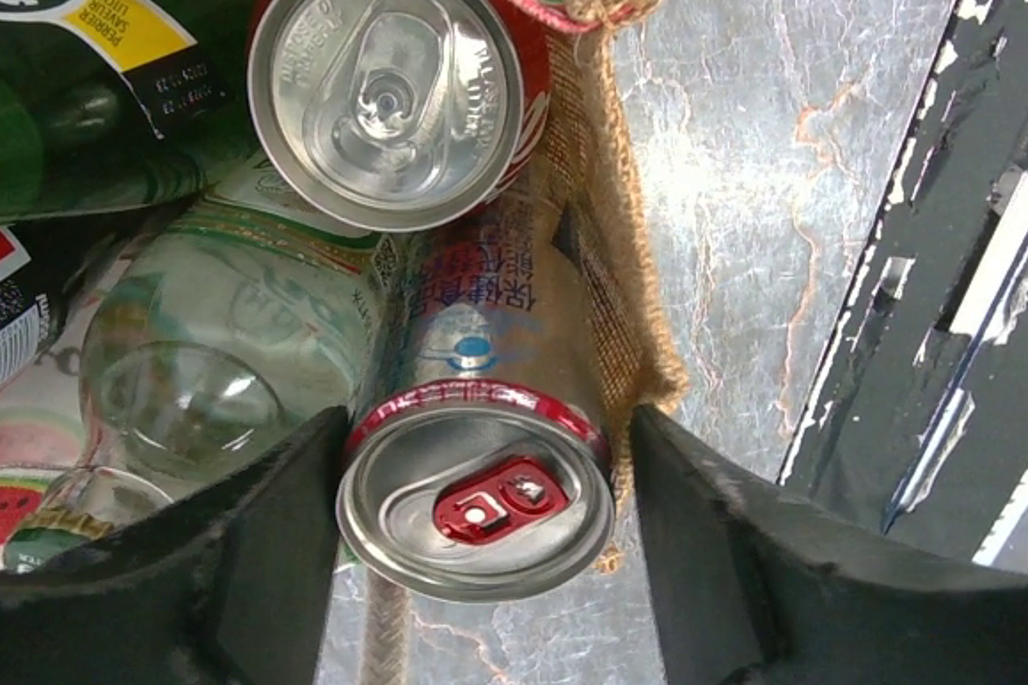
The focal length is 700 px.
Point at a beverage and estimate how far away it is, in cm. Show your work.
Location: (400, 82)
Opposite edges: (251, 55), (544, 120)
Apparent size = √((544 − 251)² + (120 − 55)²) = 300 px
True size ≈ 5.8 cm
Depth = focal length × true size ÷ apparent size = 700 × 5.8 ÷ 300 = 13.5 cm
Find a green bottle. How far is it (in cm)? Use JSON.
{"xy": [84, 29], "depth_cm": 12.0}
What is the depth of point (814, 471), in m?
0.331
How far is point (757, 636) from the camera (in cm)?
7.7
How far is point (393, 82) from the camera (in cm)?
13.1
